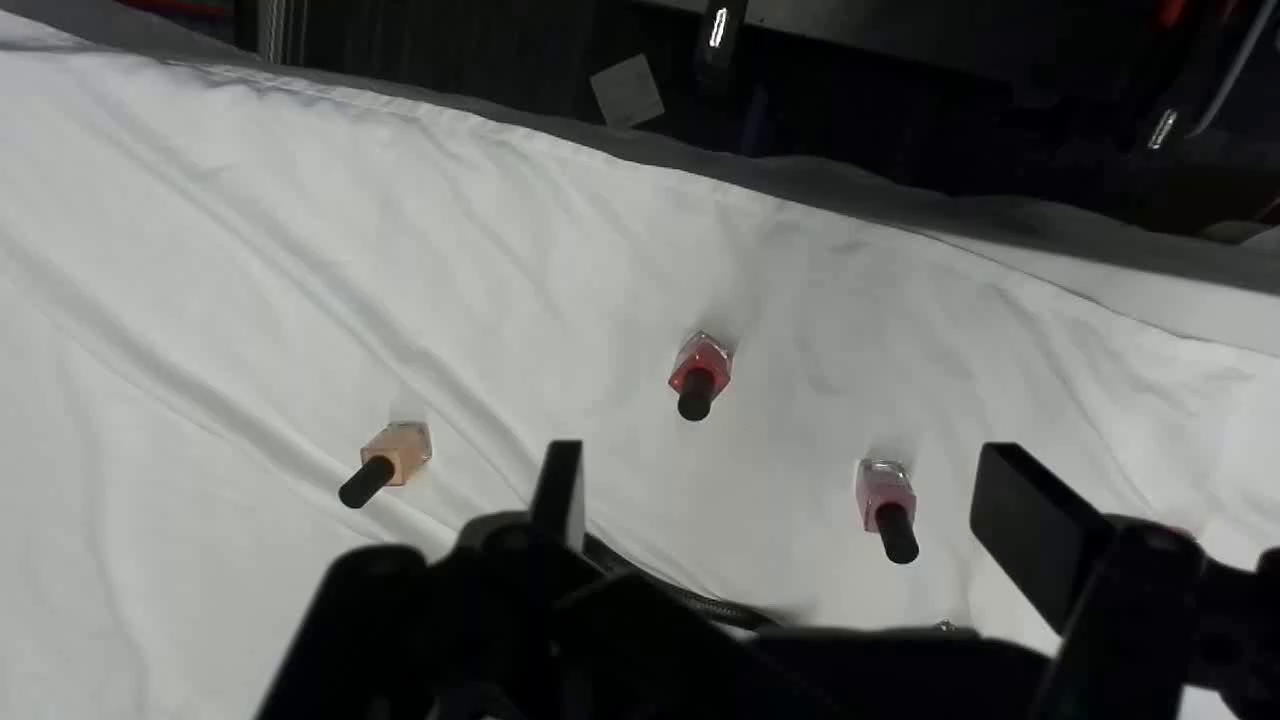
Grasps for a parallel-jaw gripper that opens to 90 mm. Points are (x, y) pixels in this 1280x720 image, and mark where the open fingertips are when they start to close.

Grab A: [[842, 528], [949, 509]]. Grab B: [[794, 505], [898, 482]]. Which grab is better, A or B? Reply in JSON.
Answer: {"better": "A", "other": "misses"}

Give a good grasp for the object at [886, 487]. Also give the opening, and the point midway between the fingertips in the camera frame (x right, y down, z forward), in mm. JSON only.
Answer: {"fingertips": [[868, 546], [921, 492]], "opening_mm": 45, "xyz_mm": [143, 89, 419]}

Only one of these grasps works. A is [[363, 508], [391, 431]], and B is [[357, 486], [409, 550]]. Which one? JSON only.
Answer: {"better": "A", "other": "finger_hits_object"}

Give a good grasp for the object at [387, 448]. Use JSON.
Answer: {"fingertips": [[355, 433], [402, 507]]}

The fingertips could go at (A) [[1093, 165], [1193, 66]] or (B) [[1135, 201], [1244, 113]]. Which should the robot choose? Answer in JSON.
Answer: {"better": "A", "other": "misses"}

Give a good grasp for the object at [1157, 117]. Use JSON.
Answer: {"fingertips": [[1113, 146], [1184, 100]]}

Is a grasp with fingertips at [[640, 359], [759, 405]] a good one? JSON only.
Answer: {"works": true}

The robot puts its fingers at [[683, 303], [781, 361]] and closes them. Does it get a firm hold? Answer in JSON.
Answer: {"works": false, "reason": "misses"}

